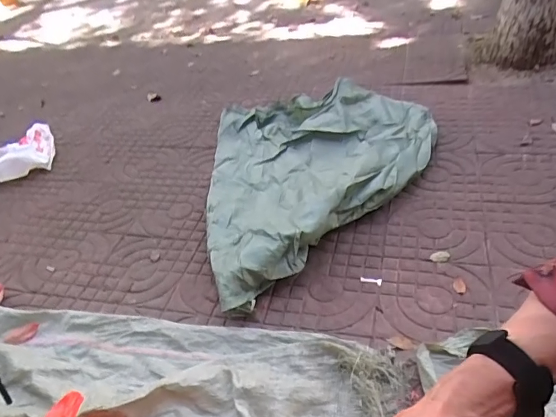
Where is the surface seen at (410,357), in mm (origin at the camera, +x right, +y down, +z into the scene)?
(258, 289, 844)

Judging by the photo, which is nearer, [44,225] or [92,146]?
[44,225]

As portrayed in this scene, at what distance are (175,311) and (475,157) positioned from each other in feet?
3.153

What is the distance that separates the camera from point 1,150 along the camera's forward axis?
5.156ft

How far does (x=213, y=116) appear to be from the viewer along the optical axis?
5.560ft

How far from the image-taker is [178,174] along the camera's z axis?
1419 millimetres

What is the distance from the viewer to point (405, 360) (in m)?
0.842

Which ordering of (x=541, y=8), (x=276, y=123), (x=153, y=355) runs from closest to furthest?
(x=153, y=355)
(x=276, y=123)
(x=541, y=8)

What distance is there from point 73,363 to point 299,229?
555 millimetres

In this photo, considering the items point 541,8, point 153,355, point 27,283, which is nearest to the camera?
point 153,355

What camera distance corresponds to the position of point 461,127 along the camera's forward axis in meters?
1.439

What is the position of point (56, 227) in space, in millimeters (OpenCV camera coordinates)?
(-639, 55, 1290)

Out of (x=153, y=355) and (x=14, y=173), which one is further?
(x=14, y=173)

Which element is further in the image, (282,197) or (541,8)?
(541,8)

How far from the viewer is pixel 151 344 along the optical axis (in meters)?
0.932

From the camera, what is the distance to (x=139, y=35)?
8.235ft

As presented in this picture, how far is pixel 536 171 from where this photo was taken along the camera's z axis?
125.0 cm

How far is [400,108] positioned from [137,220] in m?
0.941

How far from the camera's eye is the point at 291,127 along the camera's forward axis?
4.811 ft

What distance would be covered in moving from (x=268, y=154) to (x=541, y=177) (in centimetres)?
78.3

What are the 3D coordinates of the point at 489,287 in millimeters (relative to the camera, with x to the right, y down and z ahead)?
(462, 172, 959)

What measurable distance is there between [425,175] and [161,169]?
2.697 ft

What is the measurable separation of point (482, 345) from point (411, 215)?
86.8 centimetres
